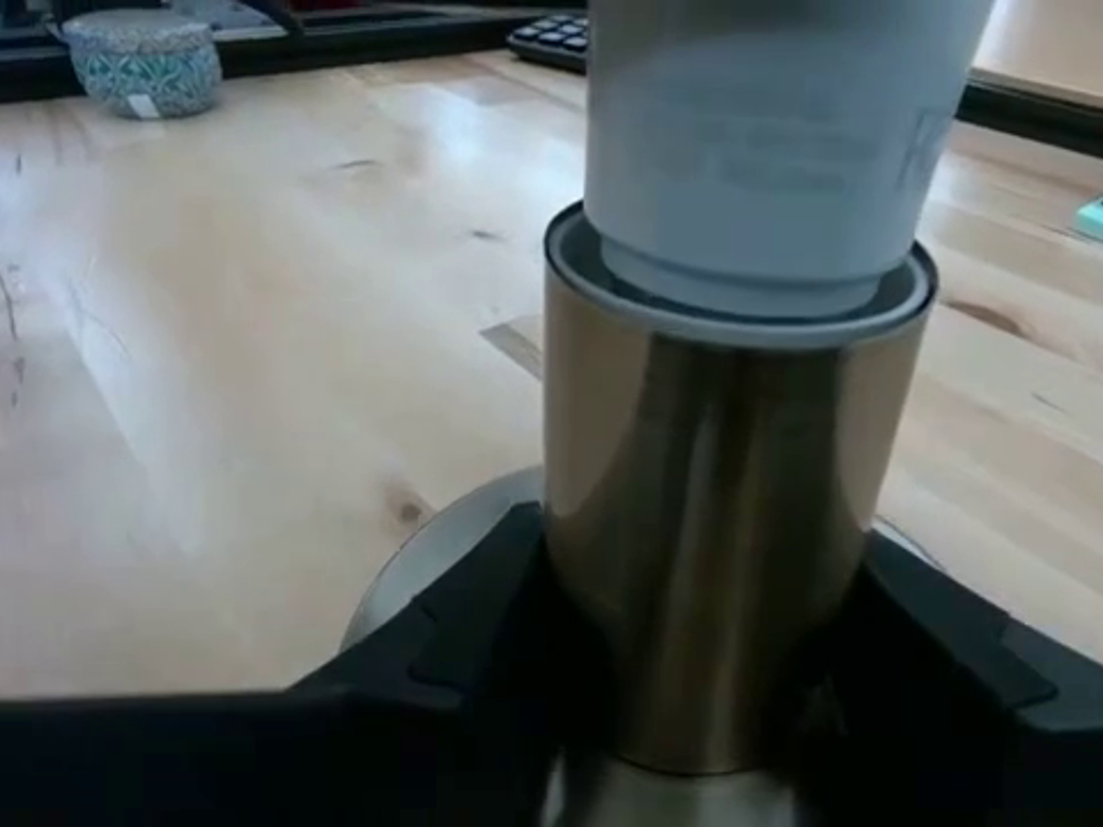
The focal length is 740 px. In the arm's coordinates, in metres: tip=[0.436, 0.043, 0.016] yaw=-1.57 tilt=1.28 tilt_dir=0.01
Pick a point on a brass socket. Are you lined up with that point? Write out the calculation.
Brass socket: pixel (727, 495)
Going straight down, the gripper lands at: (686, 673)
Error right in the picture ≈ -0.001 m
Error up in the picture ≈ -0.026 m (measured parallel to the ground, though from here the point appears above the landing spot)
Picture right, in the arm's axes = (cos(yaw), sin(yaw)) = (cos(-1.57), sin(-1.57)) = (0.001, -1.000)
Picture up, in the arm's axes = (-sin(yaw), cos(yaw)) = (1.000, 0.001)
Move = error right × picture right + error up × picture up = -0.001 × (0.001, -1.000) + (-0.026) × (1.000, 0.001) = (-0.026, 0.001) m
Target = tip + move = (0.436, 0.043) + (-0.026, 0.001) = (0.410, 0.044) m
Distance to move = √((-0.026)² + 0.001²) = 0.026 m
Lined up (within 0.02 m)? 0.026 ≥ 0.02, so no
